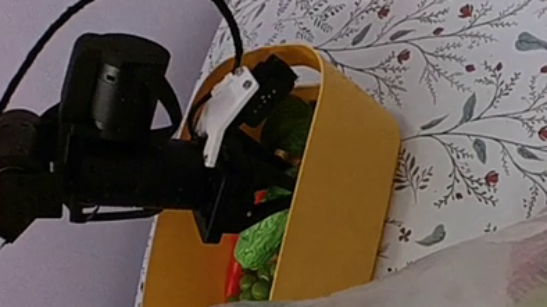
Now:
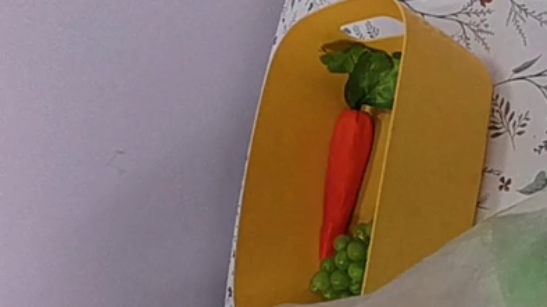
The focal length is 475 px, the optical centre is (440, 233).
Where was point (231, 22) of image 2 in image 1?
hidden
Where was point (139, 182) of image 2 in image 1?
hidden
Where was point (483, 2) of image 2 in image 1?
[400, 59]
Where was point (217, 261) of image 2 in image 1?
[124, 292]
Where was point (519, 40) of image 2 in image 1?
[430, 99]
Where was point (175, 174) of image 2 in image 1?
hidden
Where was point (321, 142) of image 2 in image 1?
hidden
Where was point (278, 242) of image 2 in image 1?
[186, 276]
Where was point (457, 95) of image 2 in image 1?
[365, 147]
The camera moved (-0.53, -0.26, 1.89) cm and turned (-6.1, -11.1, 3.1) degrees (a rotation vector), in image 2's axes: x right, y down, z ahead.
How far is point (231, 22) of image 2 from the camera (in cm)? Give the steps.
In image 1: hidden, so can't triangulate
Depth by eye ≈ 68.8 cm
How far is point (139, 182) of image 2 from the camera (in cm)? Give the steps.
In image 1: hidden, so can't triangulate
Depth by eye ≈ 63.9 cm
